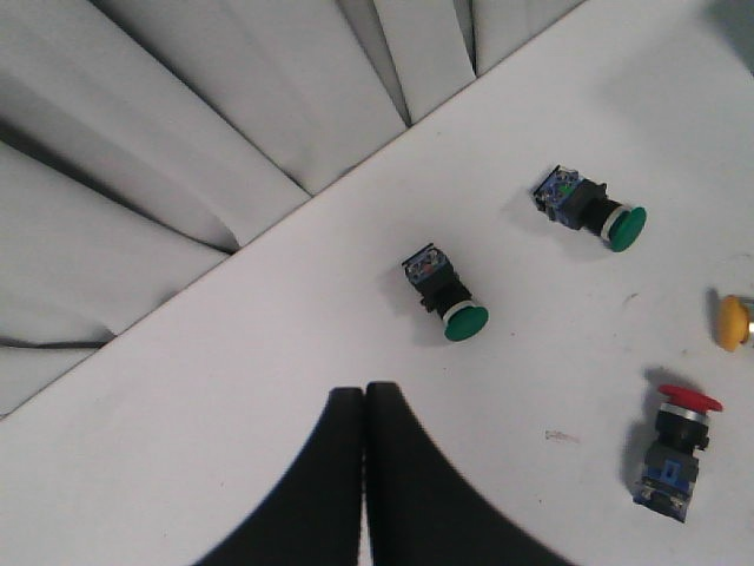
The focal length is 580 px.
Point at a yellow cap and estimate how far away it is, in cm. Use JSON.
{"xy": [733, 322], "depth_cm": 38.3}
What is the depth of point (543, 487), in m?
0.414
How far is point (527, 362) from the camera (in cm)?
44.9
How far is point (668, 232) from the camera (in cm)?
45.0
